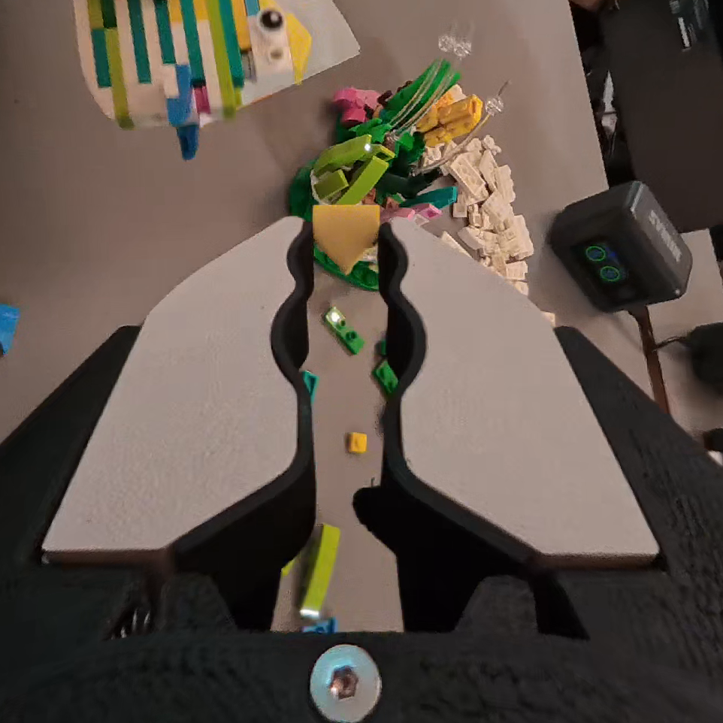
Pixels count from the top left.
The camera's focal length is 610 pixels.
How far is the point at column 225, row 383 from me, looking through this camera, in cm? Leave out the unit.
8.6
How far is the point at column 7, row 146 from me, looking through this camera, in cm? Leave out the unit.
20.4
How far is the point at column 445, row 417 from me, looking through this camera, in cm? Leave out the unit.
8.2
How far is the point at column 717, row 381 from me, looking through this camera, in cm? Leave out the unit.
49.6
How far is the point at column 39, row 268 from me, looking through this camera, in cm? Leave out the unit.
20.8
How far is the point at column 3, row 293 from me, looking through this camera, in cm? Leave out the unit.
20.1
